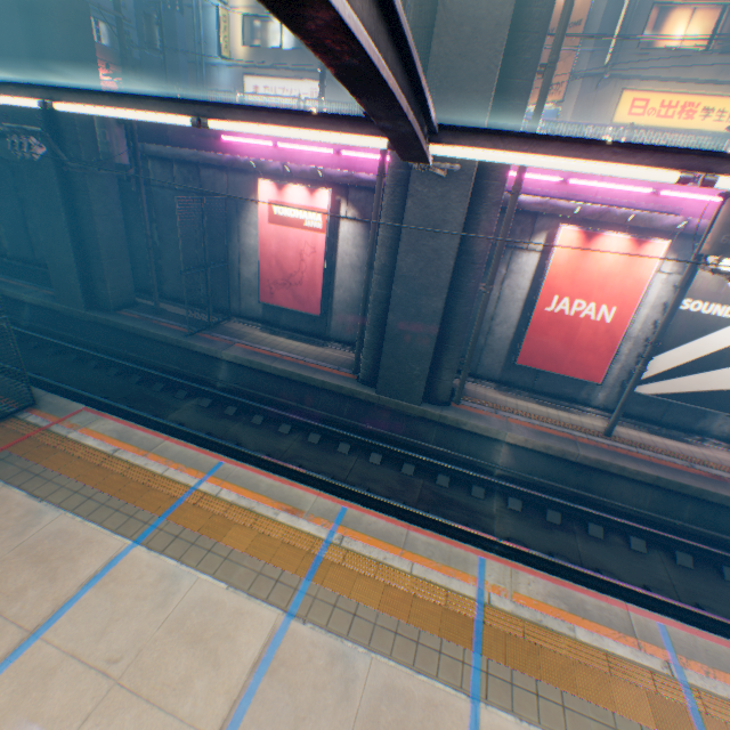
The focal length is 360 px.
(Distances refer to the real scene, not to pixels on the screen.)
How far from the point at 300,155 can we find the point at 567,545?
46.8 feet

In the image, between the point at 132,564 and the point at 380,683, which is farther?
the point at 132,564

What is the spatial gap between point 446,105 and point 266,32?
2410 centimetres

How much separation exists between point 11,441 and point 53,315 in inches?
391

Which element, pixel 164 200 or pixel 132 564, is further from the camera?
pixel 164 200

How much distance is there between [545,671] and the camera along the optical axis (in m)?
5.42

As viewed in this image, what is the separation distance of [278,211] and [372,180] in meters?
3.42

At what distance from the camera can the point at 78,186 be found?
13.0m

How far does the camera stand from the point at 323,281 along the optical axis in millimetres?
13219

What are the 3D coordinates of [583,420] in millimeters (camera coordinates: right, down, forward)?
(7214, 1827, 12055)

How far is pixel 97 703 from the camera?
14.7 ft

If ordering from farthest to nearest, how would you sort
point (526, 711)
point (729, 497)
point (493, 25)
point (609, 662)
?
point (729, 497), point (493, 25), point (609, 662), point (526, 711)

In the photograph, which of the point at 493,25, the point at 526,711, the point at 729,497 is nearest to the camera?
the point at 526,711

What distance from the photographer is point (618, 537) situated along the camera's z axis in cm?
943

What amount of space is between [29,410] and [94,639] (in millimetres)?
6737

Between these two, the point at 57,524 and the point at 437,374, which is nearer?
the point at 57,524

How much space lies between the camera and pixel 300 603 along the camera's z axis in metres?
5.84

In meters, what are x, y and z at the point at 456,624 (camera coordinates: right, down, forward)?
(1.47, 4.16, 5.85)

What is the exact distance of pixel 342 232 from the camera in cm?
1293

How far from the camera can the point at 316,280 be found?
1326 centimetres

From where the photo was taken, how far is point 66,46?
447 inches

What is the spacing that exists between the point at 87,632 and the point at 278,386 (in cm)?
842

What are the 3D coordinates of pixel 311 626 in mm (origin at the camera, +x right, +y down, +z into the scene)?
(-809, 3992, 5566)
